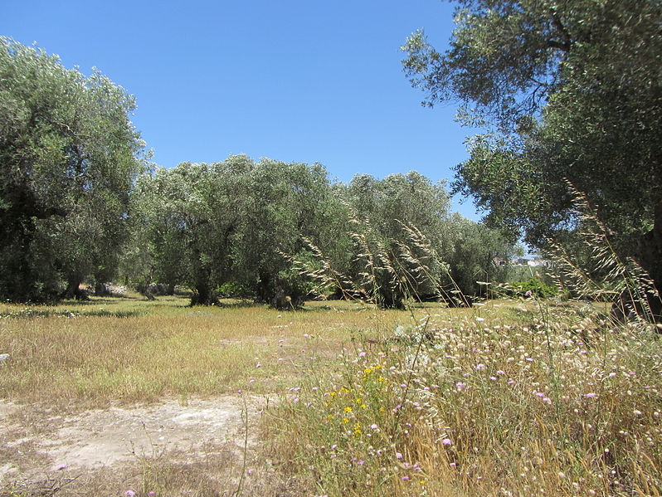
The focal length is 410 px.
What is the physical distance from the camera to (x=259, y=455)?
4.29 metres

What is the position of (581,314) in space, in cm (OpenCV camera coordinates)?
(275, 73, 447)

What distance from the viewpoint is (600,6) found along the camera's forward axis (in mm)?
6664

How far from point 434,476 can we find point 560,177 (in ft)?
26.6

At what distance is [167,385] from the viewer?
740 cm

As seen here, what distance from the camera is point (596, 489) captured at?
2.59m

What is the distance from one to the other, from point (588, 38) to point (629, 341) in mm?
6987

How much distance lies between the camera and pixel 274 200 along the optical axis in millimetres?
29113

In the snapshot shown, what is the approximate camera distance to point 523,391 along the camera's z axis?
11.8ft

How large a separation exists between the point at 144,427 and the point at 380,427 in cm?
336

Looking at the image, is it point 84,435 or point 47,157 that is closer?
point 84,435

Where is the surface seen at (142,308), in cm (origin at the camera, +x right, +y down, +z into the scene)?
(-1227, 388, 2651)

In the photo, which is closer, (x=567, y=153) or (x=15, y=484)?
(x=15, y=484)

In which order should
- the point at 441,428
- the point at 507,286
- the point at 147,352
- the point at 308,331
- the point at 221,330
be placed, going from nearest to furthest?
the point at 441,428
the point at 507,286
the point at 147,352
the point at 308,331
the point at 221,330

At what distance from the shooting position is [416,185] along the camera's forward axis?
122 ft

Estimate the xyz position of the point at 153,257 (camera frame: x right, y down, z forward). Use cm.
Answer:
(-1514, 78, 3469)

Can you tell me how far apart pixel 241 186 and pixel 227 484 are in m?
27.9

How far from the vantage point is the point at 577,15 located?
715 cm

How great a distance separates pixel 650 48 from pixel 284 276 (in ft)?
75.9

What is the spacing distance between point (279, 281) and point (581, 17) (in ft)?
83.4

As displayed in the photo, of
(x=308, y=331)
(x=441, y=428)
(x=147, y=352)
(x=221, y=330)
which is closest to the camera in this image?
(x=441, y=428)

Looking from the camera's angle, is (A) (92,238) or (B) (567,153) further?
(A) (92,238)

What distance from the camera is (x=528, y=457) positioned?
3.05 metres
